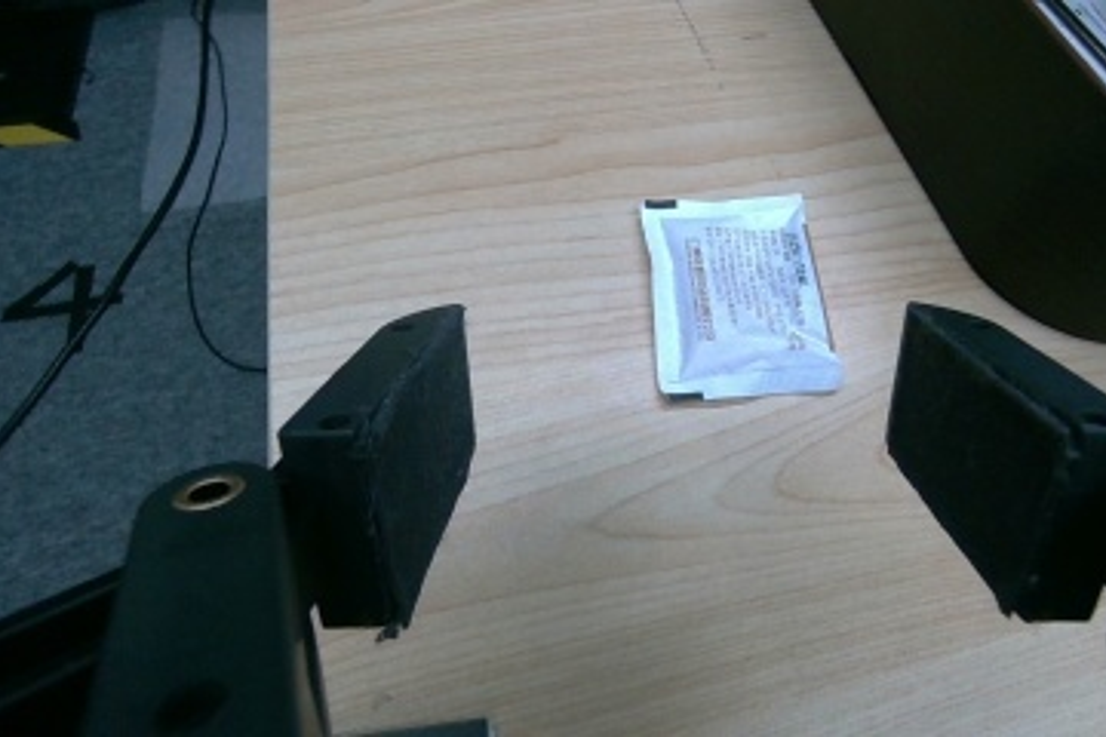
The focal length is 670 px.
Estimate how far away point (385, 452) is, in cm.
7.3
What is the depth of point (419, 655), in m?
0.14
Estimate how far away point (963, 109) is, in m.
0.20
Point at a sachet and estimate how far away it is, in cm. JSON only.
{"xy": [741, 293], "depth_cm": 18.8}
